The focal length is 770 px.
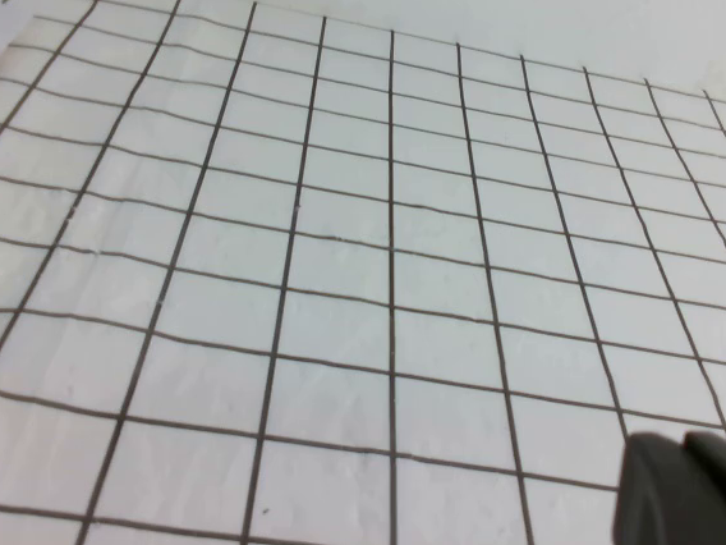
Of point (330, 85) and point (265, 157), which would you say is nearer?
point (265, 157)

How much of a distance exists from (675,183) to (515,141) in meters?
0.104

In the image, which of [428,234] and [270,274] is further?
[428,234]

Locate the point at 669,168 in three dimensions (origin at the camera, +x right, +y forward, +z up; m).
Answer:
(0.197, 0.503, 0.067)

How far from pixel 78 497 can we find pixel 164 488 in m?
0.027

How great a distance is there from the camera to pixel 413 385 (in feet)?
1.043

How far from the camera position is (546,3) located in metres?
0.547

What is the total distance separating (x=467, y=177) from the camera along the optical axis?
1.464 ft

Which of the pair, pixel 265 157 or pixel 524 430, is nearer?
pixel 524 430

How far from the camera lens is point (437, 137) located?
1.546 feet

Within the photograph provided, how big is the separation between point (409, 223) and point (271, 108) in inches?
4.59

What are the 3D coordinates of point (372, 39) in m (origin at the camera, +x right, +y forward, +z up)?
(0.007, 0.546, 0.163)

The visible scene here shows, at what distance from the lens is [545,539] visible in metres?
0.279

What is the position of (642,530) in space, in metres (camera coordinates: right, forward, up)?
(0.036, 0.102, -0.034)

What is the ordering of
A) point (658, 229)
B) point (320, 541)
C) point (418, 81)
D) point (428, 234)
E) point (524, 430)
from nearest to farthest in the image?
point (320, 541), point (524, 430), point (428, 234), point (658, 229), point (418, 81)

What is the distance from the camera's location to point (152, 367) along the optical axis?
0.295 metres

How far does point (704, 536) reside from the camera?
0.083 m

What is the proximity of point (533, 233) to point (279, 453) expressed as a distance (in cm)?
20.4

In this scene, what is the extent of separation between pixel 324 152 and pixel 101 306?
0.167 metres

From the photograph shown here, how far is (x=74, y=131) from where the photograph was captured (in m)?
0.393

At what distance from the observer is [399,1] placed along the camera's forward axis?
548 millimetres

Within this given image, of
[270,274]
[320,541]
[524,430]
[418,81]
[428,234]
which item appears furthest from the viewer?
[418,81]

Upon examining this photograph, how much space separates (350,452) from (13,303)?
0.465 feet
